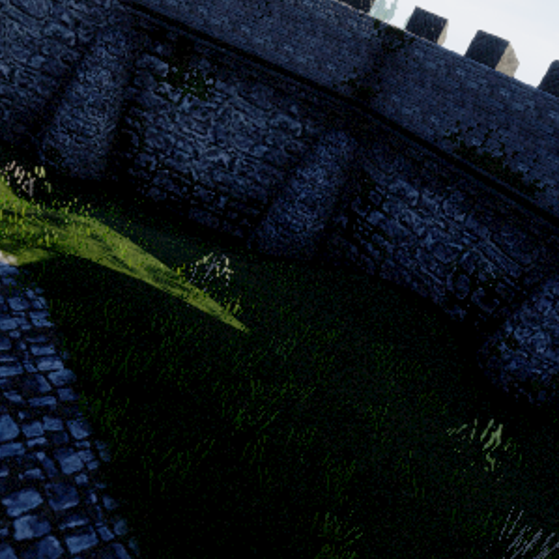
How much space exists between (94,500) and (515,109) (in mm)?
13534

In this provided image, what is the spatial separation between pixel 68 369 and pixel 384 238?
39.7 ft

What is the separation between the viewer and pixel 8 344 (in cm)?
922

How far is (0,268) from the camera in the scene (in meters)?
10.7

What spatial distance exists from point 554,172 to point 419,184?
410 cm

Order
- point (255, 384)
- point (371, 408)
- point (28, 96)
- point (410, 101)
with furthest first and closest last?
point (28, 96) → point (410, 101) → point (371, 408) → point (255, 384)

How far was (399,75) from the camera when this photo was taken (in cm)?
1784

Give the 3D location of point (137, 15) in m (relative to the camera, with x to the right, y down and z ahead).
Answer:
(-4.64, -8.67, 18.22)

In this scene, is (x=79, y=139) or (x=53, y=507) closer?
(x=53, y=507)

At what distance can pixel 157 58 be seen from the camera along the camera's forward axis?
1922cm

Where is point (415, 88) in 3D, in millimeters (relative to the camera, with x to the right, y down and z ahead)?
(4117, -5816, 17486)

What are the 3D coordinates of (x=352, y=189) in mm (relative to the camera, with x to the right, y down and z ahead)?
(2438, -3130, 19933)

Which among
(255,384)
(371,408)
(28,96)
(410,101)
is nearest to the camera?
(255,384)

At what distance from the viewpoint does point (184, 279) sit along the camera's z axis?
46.1ft

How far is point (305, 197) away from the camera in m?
19.6

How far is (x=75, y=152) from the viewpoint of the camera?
1925cm

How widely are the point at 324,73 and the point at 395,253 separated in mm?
6142

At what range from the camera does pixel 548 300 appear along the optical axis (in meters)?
15.1

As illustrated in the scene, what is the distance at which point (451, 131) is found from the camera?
55.1 ft

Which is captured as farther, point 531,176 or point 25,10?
point 25,10

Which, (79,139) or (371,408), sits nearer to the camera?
(371,408)

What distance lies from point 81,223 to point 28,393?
6.85 meters

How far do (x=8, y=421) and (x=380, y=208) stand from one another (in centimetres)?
1366
